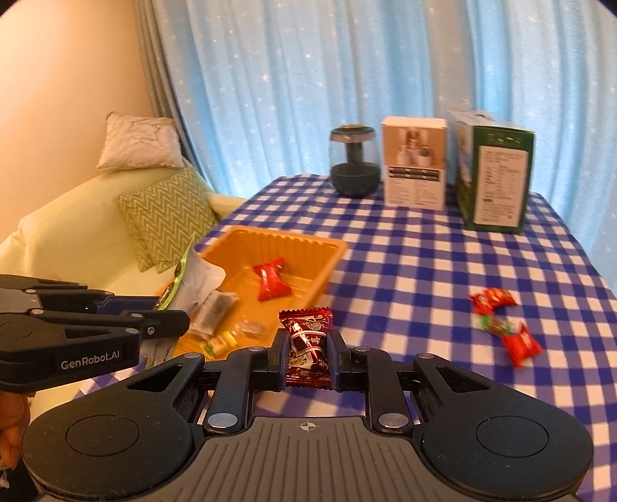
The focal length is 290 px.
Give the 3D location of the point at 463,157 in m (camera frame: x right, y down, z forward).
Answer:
(0.296, -0.183, 0.485)

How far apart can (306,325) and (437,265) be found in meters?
0.350

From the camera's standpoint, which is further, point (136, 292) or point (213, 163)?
point (213, 163)

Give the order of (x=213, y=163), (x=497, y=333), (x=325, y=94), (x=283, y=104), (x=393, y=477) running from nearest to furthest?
(x=393, y=477) → (x=497, y=333) → (x=325, y=94) → (x=283, y=104) → (x=213, y=163)

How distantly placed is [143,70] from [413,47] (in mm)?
1464

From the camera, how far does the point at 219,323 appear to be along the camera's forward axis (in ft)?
1.283

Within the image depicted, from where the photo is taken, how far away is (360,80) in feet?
2.524

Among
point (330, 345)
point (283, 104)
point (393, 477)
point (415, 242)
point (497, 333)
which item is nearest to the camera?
point (393, 477)

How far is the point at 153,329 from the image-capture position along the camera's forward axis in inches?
6.32

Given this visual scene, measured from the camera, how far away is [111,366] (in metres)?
0.104

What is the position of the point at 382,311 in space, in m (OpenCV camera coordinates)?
(0.098, 0.079, 0.370)

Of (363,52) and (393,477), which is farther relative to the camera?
(363,52)

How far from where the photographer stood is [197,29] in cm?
95.0

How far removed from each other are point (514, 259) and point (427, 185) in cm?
24.0

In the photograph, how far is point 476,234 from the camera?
48.1cm

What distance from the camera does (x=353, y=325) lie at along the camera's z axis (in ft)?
1.183

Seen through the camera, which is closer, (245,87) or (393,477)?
(393,477)

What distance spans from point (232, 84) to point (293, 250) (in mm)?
1020

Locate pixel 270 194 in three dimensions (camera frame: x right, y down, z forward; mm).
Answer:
(-102, -151, 769)

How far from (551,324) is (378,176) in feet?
1.611

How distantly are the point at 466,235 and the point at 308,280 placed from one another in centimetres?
30.4

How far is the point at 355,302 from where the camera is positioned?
1.295ft

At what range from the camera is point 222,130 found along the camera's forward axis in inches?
48.79
